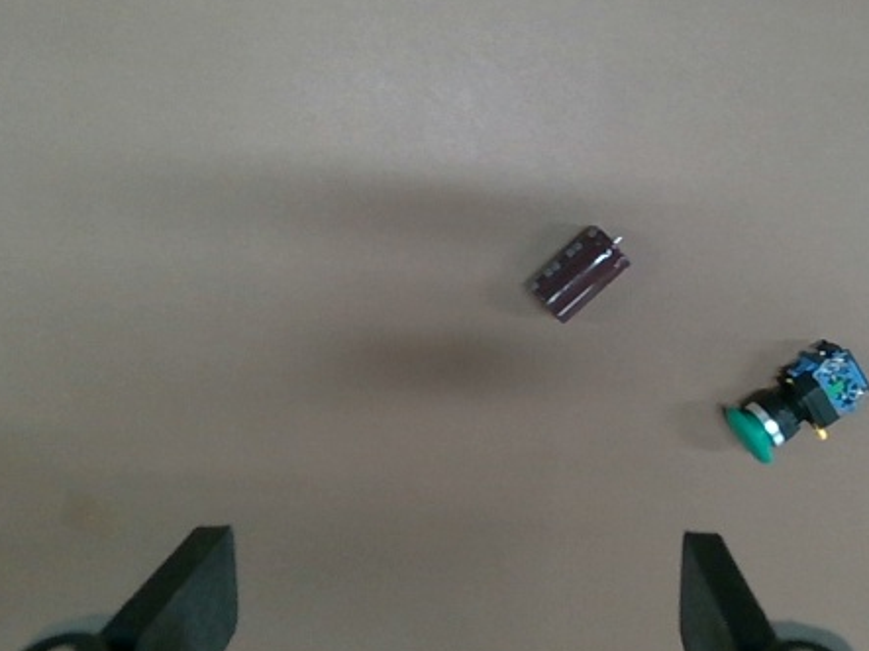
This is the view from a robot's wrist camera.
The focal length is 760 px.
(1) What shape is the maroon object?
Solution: A short cylinder
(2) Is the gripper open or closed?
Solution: Wide open
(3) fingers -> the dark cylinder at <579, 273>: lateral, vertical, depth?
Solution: 0.049 m right, 0.029 m up, 0.260 m forward.
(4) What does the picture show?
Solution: A robot gripper's two dark fingers are at the bottom edge of a view of a plain greyish-beige surface, with a dark maroon capacitor-like part and a green-capped push-button switch lying on it.
